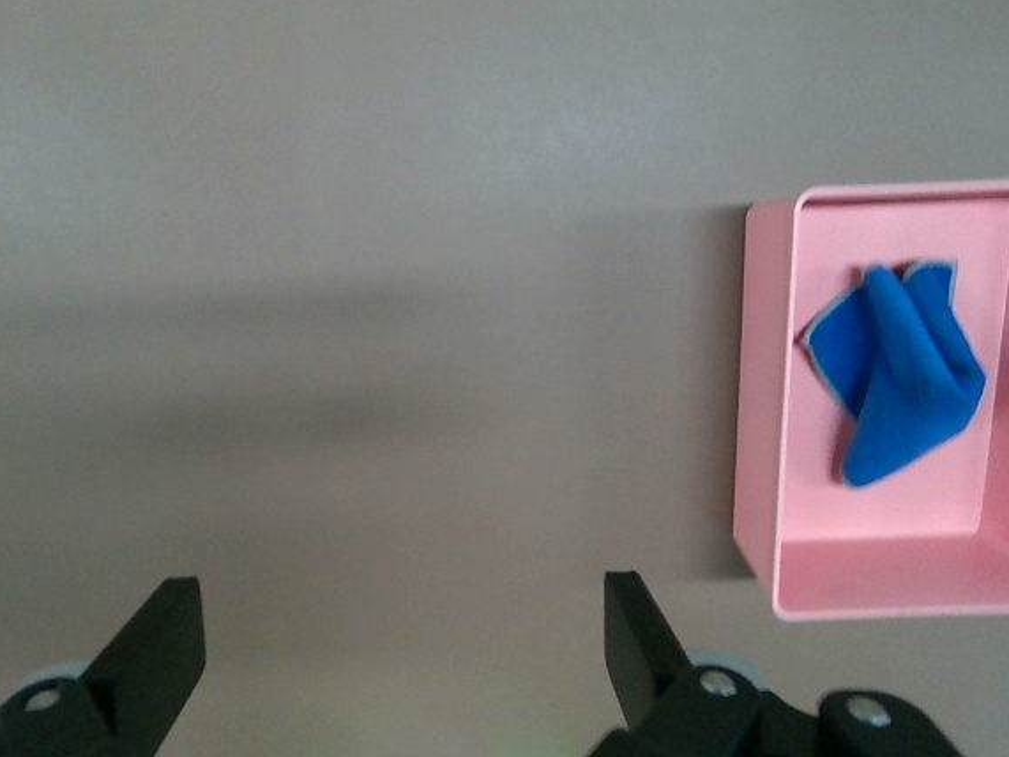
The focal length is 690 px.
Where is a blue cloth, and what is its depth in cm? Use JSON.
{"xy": [898, 374], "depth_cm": 54.0}
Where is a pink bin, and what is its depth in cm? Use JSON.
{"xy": [764, 441], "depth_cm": 53.1}
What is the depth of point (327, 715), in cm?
65.0
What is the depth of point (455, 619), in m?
0.63
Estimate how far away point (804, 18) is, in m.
0.53
